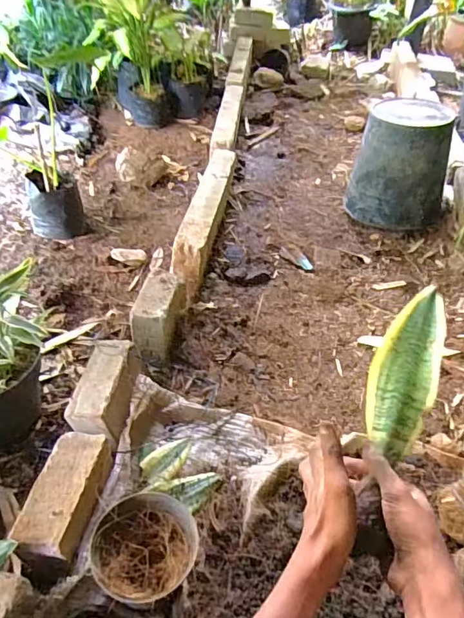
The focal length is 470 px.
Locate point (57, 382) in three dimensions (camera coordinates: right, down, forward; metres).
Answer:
(-0.373, 0.158, 1.016)

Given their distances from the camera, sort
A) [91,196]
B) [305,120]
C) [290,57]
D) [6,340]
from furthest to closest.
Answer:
[290,57] > [305,120] > [91,196] > [6,340]

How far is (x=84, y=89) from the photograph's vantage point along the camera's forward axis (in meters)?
2.061

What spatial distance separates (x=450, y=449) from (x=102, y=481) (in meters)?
0.642

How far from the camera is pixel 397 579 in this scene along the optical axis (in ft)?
1.364

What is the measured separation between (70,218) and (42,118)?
572 millimetres

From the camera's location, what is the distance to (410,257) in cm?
145.1

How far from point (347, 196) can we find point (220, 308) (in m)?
0.718

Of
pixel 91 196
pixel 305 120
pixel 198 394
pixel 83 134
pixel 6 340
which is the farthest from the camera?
pixel 305 120

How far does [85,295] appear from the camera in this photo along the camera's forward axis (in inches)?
49.44

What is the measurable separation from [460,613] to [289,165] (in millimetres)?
1701

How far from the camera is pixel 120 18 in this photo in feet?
5.848

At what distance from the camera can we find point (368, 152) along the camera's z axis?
145.6 cm

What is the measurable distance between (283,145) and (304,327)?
1.073 m

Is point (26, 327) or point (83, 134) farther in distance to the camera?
point (83, 134)

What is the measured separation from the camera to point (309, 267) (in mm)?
1380

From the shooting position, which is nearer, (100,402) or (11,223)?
(100,402)

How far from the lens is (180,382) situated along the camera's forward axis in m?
1.031

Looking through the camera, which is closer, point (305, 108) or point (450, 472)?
point (450, 472)

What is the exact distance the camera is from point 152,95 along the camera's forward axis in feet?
6.681

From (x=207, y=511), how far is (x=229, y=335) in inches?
17.47

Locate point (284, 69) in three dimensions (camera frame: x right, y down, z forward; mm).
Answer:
(275, -1254, 2487)

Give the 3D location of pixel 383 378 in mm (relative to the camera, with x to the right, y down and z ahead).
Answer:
(168, 77, 528)
